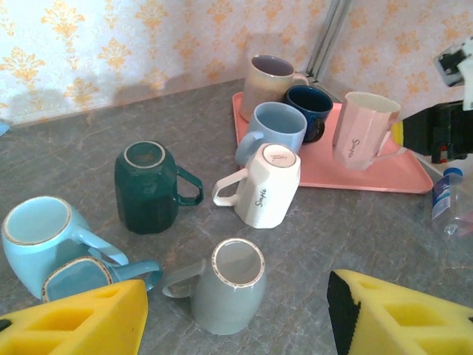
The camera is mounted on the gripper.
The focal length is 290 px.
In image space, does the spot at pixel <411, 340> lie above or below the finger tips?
Below.
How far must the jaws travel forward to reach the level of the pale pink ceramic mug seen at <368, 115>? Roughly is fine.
35 centimetres.
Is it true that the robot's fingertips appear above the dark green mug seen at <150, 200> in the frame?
No.
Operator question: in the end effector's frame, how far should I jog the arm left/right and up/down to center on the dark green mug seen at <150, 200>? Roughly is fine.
Left 10 centimetres, down 10 centimetres.
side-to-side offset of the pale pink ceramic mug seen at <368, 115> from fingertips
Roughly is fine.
Right 19 centimetres.
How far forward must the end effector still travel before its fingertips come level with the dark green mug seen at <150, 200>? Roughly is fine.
23 centimetres.
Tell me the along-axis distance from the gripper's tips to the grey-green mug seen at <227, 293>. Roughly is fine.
12 centimetres.
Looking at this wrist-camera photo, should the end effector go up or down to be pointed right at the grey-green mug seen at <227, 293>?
Down.
